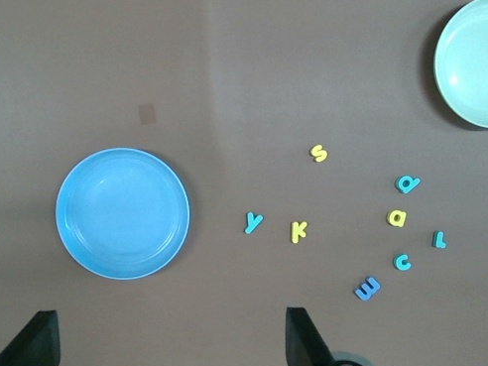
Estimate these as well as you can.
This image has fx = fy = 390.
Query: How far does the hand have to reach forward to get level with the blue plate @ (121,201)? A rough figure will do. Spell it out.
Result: seventeen inches
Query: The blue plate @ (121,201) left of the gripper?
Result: yes
